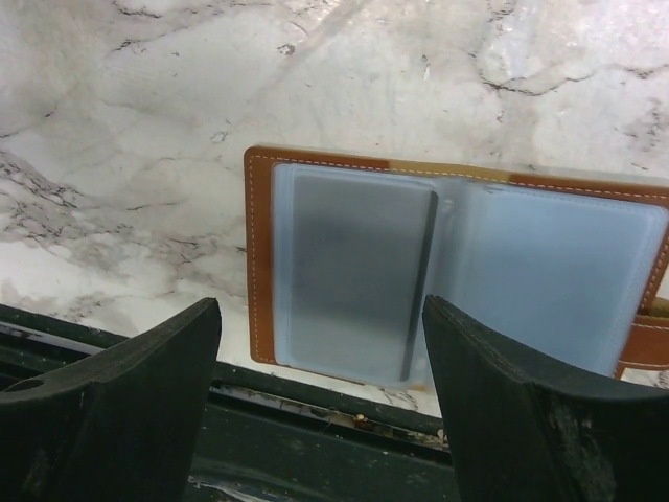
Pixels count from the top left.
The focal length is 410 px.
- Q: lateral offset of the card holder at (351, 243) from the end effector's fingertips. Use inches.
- 0.5 inches to the right to line up with the card holder at (351, 243).
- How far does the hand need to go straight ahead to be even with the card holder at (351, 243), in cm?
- That'd be 2.5 centimeters.
